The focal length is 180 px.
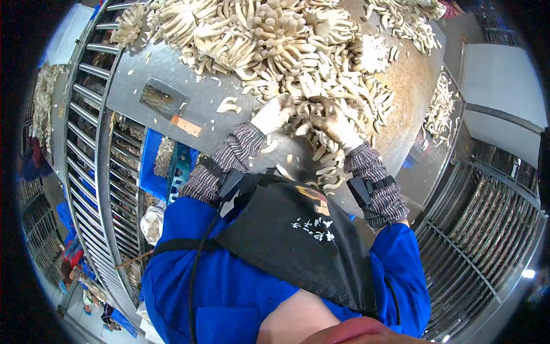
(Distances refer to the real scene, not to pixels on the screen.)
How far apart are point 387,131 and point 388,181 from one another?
344 mm

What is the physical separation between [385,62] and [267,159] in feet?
1.66

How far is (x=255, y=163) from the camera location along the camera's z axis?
578mm

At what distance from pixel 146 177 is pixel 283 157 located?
47.44 inches

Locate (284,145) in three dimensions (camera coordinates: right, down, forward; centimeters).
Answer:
(0.0, -8.6, 56.5)

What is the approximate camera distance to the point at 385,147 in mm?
620

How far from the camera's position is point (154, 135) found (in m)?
1.00

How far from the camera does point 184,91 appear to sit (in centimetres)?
45.9

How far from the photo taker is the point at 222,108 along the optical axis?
481 mm

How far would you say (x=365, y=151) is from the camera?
0.36m

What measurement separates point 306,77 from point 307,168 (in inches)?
11.99

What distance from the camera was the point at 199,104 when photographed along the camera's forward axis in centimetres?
48.4

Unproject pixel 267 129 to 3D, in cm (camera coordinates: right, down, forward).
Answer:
(-4.1, -9.6, 39.5)

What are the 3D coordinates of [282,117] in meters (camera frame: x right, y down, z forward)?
(-0.006, -0.125, 0.394)

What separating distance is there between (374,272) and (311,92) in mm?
457

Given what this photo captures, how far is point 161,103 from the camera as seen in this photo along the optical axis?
44.6cm

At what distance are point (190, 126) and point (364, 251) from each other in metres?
0.56

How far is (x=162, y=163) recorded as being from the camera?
1197mm
